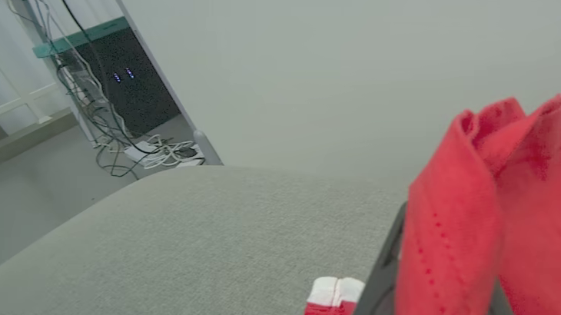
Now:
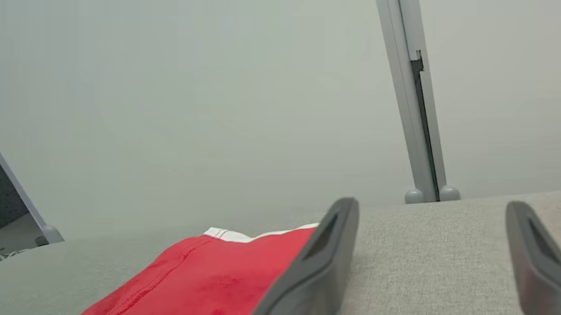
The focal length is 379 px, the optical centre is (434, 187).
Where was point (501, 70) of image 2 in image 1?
out of view
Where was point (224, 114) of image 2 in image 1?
[364, 28]
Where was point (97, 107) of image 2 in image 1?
[235, 12]
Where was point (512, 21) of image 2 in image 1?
out of view
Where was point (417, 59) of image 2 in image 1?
out of view
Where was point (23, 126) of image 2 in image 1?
[170, 28]
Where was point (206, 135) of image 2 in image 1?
[343, 53]
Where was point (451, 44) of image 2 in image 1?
out of view
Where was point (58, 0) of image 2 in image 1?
out of view
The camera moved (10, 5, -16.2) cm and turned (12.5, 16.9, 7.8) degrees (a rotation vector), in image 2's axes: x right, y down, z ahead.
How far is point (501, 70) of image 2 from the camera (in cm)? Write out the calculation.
Match in image 1: out of view, so can't triangulate
Depth by eye ≈ 63.1 cm
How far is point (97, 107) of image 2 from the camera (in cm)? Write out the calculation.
Match in image 1: (235, 12)
Lens distortion: too large to triangulate
Depth by eye ≈ 77.2 cm
